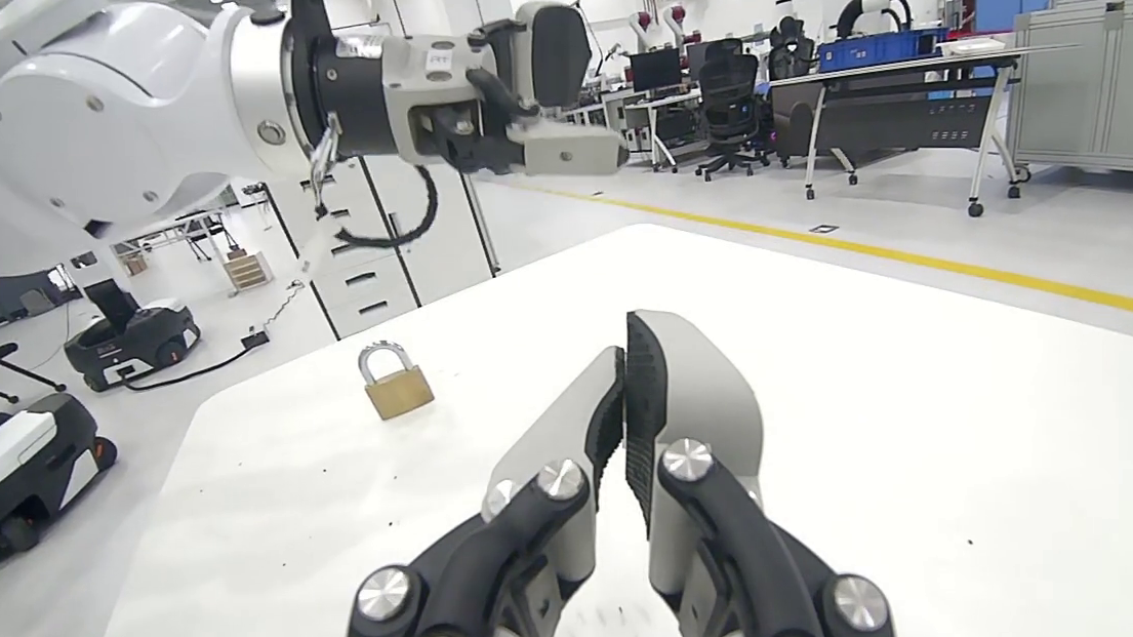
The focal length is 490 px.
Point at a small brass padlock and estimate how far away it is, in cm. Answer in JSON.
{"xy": [395, 393], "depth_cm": 39.7}
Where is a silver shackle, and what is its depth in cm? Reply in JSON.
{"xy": [386, 345], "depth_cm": 39.9}
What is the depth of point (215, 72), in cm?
20.5
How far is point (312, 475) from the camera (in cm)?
35.5
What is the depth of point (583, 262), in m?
0.633
